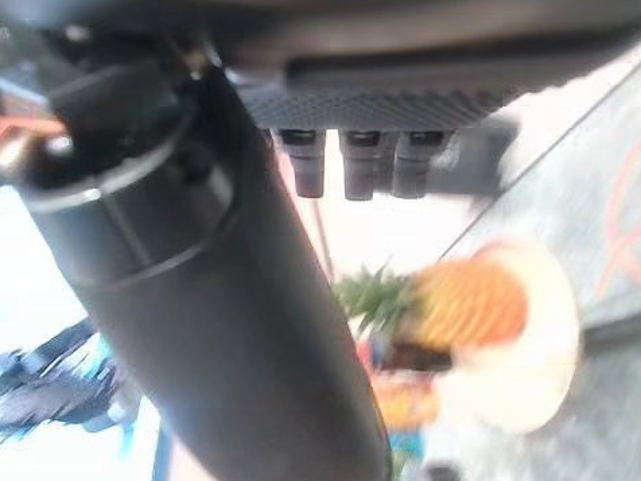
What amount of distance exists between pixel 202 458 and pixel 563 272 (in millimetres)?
399

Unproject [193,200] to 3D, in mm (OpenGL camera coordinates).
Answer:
(-16, 5, -52)

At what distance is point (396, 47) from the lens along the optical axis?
0.049 m

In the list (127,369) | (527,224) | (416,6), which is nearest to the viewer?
(416,6)

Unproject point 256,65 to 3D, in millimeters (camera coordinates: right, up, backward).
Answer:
(-8, 23, -53)

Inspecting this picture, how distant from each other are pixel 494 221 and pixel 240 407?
48.2cm

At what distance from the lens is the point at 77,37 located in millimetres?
46

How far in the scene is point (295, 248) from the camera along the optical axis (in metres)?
0.065

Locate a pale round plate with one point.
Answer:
[531, 376]

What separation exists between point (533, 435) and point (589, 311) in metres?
0.159

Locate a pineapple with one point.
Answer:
[458,307]

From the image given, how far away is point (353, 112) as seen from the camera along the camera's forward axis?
0.081 m

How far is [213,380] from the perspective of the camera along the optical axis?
2.53 inches

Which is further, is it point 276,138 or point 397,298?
point 397,298

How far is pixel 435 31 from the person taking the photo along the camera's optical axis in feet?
0.153

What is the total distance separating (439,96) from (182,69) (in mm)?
42

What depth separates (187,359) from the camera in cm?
6.1

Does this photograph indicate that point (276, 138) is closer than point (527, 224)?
Yes

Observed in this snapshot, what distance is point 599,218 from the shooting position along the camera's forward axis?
35.7 centimetres
